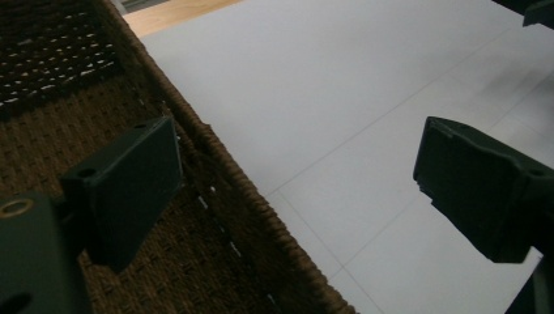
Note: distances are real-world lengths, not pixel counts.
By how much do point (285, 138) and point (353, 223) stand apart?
113 mm

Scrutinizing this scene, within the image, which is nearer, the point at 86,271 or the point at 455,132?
the point at 455,132

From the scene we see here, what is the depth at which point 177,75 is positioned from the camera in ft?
1.152

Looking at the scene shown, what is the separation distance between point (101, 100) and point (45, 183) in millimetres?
106

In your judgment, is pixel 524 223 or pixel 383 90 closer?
pixel 524 223

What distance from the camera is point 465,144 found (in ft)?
0.245

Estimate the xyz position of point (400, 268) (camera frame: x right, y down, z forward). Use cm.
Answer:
(10.7, 9.6, 24.0)

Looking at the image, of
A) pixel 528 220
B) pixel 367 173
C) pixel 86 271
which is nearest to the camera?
pixel 528 220

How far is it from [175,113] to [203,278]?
130mm

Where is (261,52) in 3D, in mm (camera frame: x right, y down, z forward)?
(-19, -141, 386)

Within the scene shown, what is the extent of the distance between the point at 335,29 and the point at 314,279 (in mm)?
399

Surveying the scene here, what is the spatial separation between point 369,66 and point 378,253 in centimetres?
25.4

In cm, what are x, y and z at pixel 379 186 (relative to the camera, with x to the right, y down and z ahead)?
(10.4, 3.0, 28.4)

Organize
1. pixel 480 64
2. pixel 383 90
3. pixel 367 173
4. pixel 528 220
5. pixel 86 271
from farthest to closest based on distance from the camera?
pixel 480 64
pixel 383 90
pixel 367 173
pixel 86 271
pixel 528 220

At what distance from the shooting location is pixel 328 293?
121 mm

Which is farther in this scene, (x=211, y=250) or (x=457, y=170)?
(x=211, y=250)

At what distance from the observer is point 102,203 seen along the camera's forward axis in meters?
0.063

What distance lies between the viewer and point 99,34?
1.019ft

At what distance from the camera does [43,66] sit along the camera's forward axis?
297 mm

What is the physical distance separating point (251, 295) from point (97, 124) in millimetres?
235

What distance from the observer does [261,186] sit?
274mm

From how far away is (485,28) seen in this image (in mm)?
457

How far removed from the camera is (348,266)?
0.780ft
